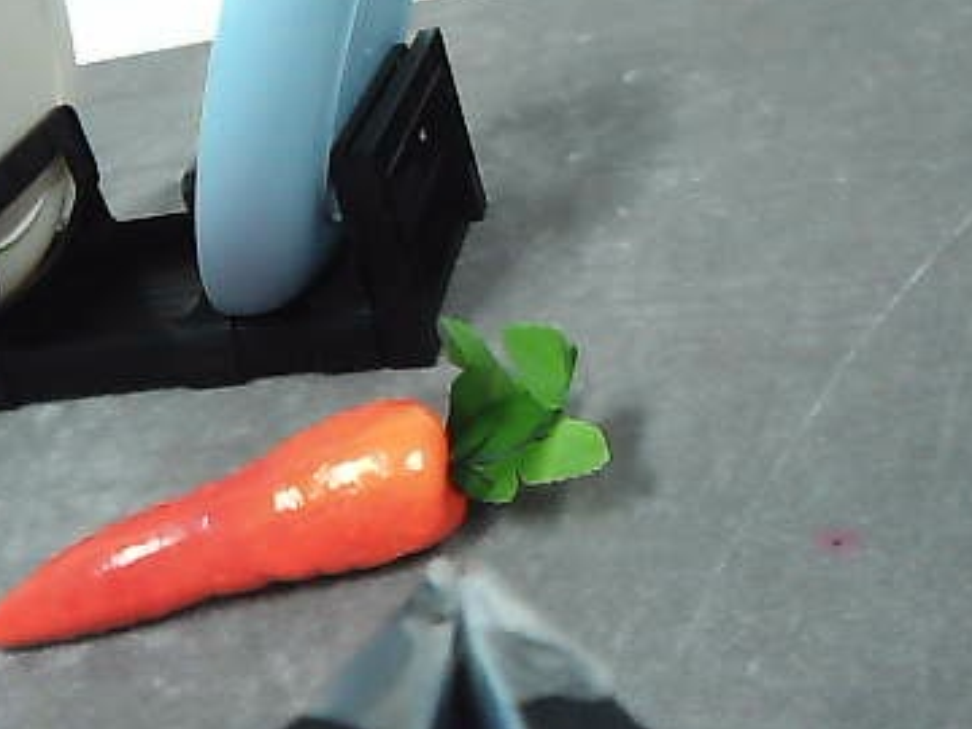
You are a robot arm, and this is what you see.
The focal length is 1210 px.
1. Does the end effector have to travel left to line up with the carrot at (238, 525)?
Yes
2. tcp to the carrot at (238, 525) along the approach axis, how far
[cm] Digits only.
16.9
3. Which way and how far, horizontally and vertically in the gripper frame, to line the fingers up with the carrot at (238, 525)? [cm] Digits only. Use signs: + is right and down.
[-5.8, 8.2]
